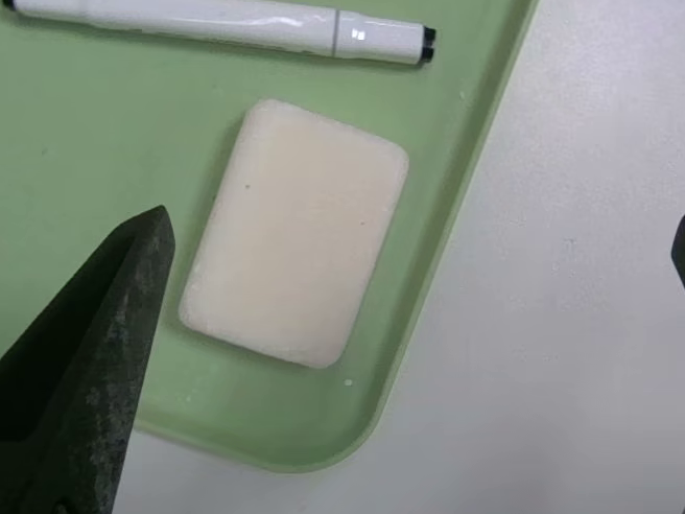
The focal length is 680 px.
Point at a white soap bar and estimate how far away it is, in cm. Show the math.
Location: (313, 178)
Edge pixels: (254, 349), (334, 120)
Apparent span = sqrt((334 - 254)^2 + (349 - 120)^2) = 243 px
Actual span ≈ 8.4 cm
Depth = focal length * actual span / apparent span = 680 * 8.4 / 243 = 23.5 cm
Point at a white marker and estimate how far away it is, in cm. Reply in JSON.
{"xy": [327, 31], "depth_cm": 24.1}
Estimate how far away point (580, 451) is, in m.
0.278
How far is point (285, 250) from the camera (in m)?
0.232
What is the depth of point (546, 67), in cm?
26.6
